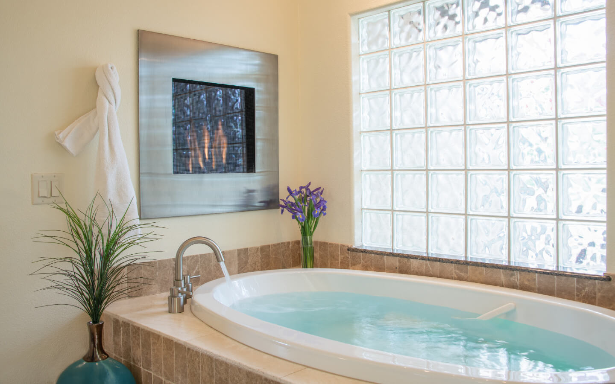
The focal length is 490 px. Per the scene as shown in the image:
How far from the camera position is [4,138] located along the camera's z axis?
1.99m

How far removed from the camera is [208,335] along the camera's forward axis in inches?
70.7

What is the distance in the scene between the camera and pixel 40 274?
2.09 metres

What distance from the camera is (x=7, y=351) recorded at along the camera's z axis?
201 cm

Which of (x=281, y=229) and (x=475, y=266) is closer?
(x=475, y=266)

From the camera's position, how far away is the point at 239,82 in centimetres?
280

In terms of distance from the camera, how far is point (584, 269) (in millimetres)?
2129

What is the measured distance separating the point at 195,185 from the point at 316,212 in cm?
73

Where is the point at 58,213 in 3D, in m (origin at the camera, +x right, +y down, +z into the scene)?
(-1.08, 0.10, 2.14)

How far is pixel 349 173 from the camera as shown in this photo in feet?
9.55

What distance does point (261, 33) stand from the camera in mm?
2949

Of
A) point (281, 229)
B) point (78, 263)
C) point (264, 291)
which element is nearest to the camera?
point (78, 263)

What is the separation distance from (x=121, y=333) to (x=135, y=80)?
1178 mm

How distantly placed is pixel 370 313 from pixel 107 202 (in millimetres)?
1277

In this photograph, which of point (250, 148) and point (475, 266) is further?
point (250, 148)

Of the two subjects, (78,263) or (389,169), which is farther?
(389,169)

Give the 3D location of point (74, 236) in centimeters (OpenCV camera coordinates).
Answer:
(-97, 18, 205)

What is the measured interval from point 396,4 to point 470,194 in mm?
1101

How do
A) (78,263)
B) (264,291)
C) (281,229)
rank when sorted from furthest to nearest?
(281,229) → (264,291) → (78,263)

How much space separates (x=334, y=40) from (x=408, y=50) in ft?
1.58

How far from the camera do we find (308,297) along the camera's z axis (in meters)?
2.55

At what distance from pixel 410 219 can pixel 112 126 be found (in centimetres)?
160

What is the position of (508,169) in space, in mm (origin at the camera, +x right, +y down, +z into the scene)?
(956, -106, 2346)
